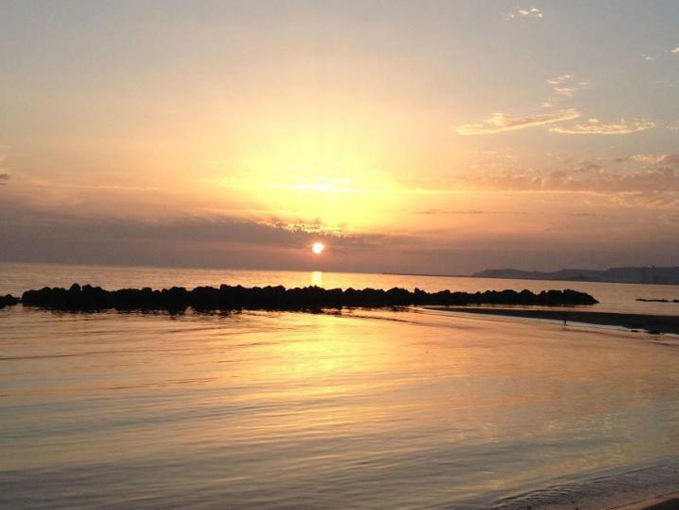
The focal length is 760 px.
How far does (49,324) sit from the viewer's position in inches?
1566

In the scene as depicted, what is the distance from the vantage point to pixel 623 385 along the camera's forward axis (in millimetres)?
22317

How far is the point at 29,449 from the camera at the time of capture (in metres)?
12.7

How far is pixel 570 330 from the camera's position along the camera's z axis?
4922 cm

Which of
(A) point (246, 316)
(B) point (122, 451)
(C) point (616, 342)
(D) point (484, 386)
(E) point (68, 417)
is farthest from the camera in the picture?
(A) point (246, 316)

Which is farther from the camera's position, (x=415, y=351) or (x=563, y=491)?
(x=415, y=351)

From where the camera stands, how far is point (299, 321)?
50.3 m

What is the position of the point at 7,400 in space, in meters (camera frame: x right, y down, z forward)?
(-7.62, 3.33, 17.41)

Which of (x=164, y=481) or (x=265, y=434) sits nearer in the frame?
(x=164, y=481)

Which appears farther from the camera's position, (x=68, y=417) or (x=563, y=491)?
(x=68, y=417)

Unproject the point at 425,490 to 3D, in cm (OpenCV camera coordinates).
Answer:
(118, 324, 1047)

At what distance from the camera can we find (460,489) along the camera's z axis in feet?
34.6

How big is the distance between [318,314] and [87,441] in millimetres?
48258

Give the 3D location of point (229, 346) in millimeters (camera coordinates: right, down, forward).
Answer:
(-4554, 3785, 31343)

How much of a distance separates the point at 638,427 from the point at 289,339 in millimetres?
21902

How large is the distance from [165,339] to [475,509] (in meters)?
25.5

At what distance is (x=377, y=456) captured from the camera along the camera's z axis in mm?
12525

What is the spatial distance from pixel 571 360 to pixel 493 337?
1140 centimetres

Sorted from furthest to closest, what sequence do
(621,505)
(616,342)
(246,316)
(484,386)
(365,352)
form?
(246,316) → (616,342) → (365,352) → (484,386) → (621,505)

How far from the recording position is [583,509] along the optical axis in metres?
9.66

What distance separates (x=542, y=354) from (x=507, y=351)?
6.20ft

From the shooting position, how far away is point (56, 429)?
14.3 m

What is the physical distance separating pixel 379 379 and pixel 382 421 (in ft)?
22.4
